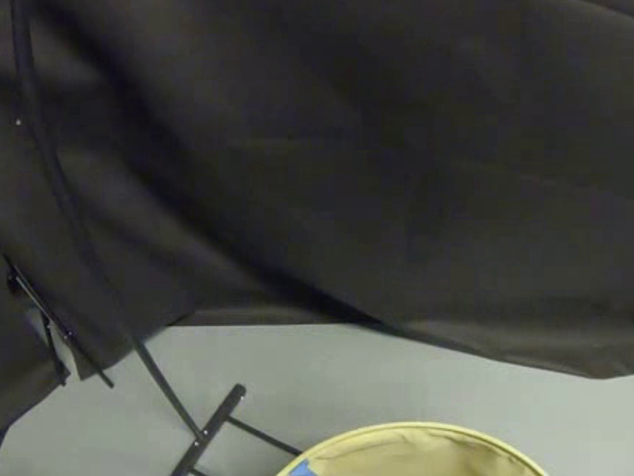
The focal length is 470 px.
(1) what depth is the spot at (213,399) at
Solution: That's 109.0 cm.
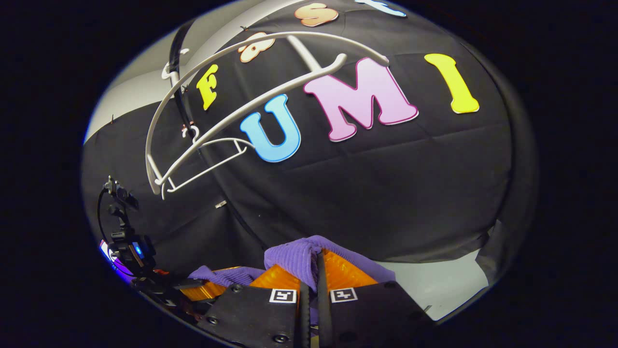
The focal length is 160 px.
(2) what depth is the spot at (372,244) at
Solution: That's 78.1 cm.
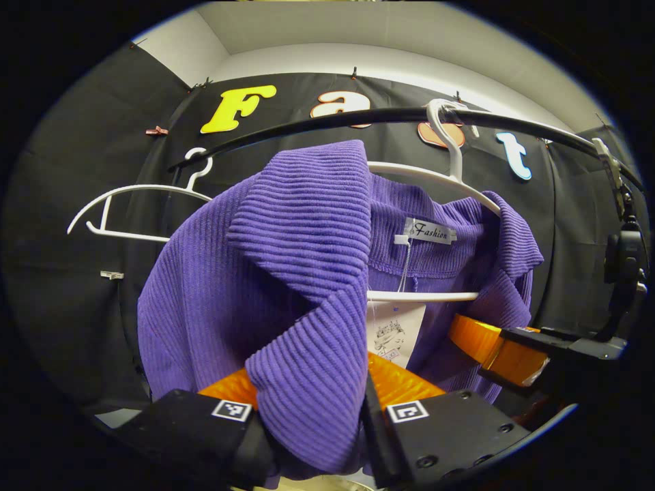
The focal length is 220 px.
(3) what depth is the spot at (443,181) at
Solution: That's 12.8 cm.
